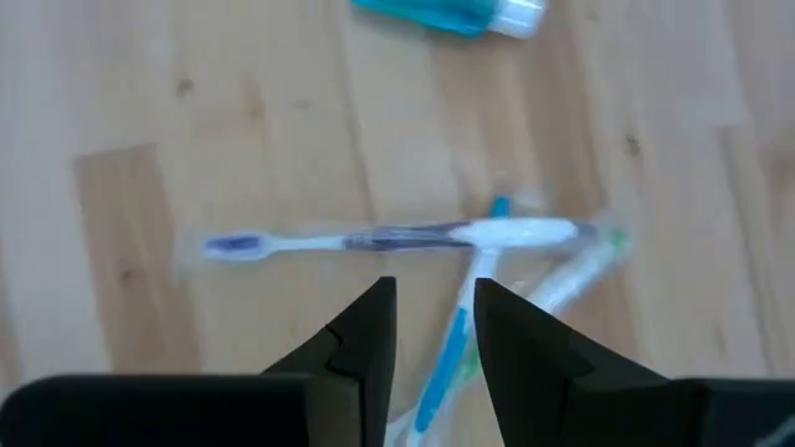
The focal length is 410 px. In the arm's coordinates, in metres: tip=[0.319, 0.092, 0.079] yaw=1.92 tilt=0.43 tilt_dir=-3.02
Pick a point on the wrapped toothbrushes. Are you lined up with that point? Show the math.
Wrapped toothbrushes: at (410, 236)
Spot straight below the gripper: (399, 272)
Offset right in the image ≈ 0.005 m
Offset up in the image ≈ 0.017 m
Image right, in the arm's axes = (cos(yaw), sin(yaw)) = (cos(1.92), sin(1.92)) = (-0.342, 0.940)
Image up, in the arm's axes = (-sin(yaw), cos(yaw)) = (-0.940, -0.342)
Move = offset right · image right + offset up · image up = 0.005 · (-0.342, 0.940) + 0.017 · (-0.940, -0.342) = (-0.018, -0.001) m
New position = tip + move = (0.319, 0.092) + (-0.018, -0.001) = (0.301, 0.091) m
Length of the move = √((-0.018)² + (-0.001)²) = 0.018 m
Lined up (within 0.02 m)? 0.018 < 0.02, so yes
